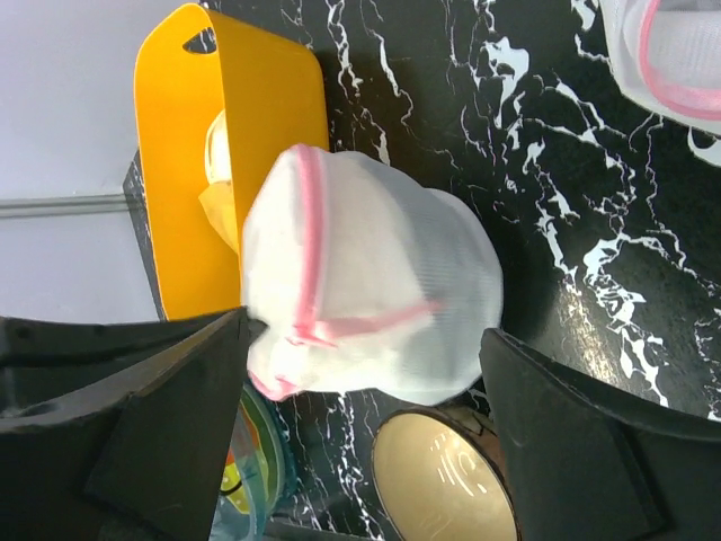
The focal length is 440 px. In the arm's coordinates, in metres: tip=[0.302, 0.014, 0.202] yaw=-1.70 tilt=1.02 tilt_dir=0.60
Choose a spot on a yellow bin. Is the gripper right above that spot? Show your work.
Yellow bin: at (241, 145)
Going straight down, the gripper lands at: (585, 268)
Gap right in the picture ≈ -0.224 m
Gap up in the picture ≈ 0.086 m
Picture right, in the arm's axes = (cos(yaw), sin(yaw)) = (cos(-1.70), sin(-1.70)) = (-0.129, -0.992)
Picture up, in the arm's axes = (-sin(yaw), cos(yaw)) = (0.992, -0.129)
Move = gap right × picture right + gap up × picture up = -0.224 × (-0.129, -0.992) + 0.086 × (0.992, -0.129) = (0.114, 0.211) m
Target = tip + move = (0.302, 0.014) + (0.114, 0.211) = (0.416, 0.225) m
Length of the move = √(0.114² + 0.211²) = 0.240 m
Lined up (within 0.02 m)? 0.240 ≥ 0.02, so no
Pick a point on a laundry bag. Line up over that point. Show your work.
Laundry bag: at (372, 293)
Going straight down, the gripper lands at: (585, 268)
Gap right in the picture ≈ -0.056 m
Gap up in the picture ≈ -0.004 m
Picture right, in the arm's axes = (cos(yaw), sin(yaw)) = (cos(-1.70), sin(-1.70)) = (-0.129, -0.992)
Picture up, in the arm's axes = (-sin(yaw), cos(yaw)) = (0.992, -0.129)
Move = gap right × picture right + gap up × picture up = -0.056 × (-0.129, -0.992) + (-0.004) × (0.992, -0.129) = (0.003, 0.056) m
Target = tip + move = (0.302, 0.014) + (0.003, 0.056) = (0.305, 0.070) m
Length of the move = √(0.003² + 0.056²) = 0.056 m
Already lined up (within 0.02 m)? 0.056 ≥ 0.02, so no
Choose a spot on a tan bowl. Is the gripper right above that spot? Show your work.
Tan bowl: at (445, 480)
Going straight down, the gripper lands at: (585, 268)
Gap right in the picture ≈ -0.091 m
Gap up in the picture ≈ -0.186 m
Picture right, in the arm's axes = (cos(yaw), sin(yaw)) = (cos(-1.70), sin(-1.70)) = (-0.129, -0.992)
Picture up, in the arm's axes = (-sin(yaw), cos(yaw)) = (0.992, -0.129)
Move = gap right × picture right + gap up × picture up = -0.091 × (-0.129, -0.992) + (-0.186) × (0.992, -0.129) = (-0.173, 0.114) m
Target = tip + move = (0.302, 0.014) + (-0.173, 0.114) = (0.129, 0.128) m
Length of the move = √((-0.173)² + 0.114²) = 0.207 m
Lined up (within 0.02 m)? 0.207 ≥ 0.02, so no
